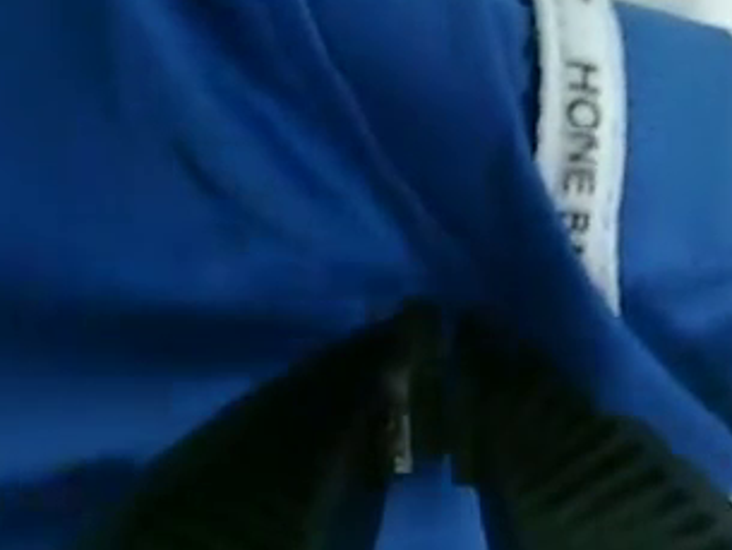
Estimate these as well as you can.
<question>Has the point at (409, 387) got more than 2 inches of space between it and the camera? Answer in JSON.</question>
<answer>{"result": true}</answer>
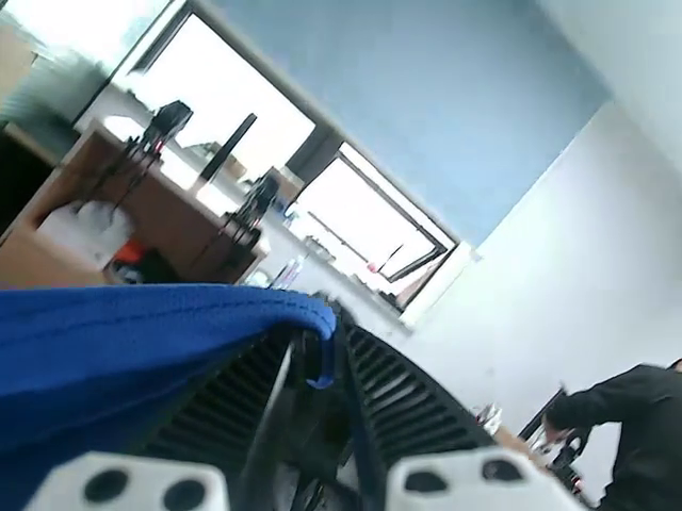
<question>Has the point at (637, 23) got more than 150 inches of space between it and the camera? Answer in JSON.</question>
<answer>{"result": false}</answer>
